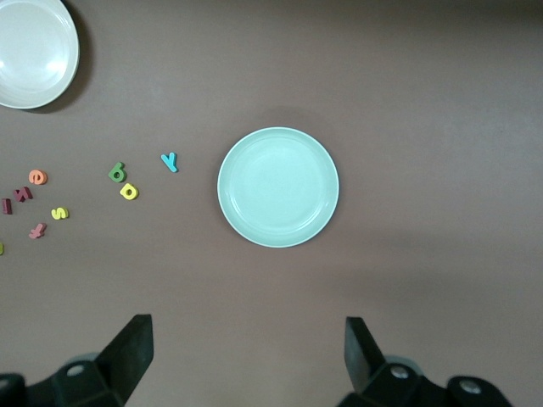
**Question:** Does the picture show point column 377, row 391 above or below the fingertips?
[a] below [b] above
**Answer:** [a] below

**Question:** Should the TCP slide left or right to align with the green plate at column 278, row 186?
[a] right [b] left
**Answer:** [a] right

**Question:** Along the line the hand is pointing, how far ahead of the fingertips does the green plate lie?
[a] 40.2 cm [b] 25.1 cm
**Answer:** [a] 40.2 cm

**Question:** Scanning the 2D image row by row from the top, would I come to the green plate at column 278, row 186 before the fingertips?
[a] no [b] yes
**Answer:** [b] yes

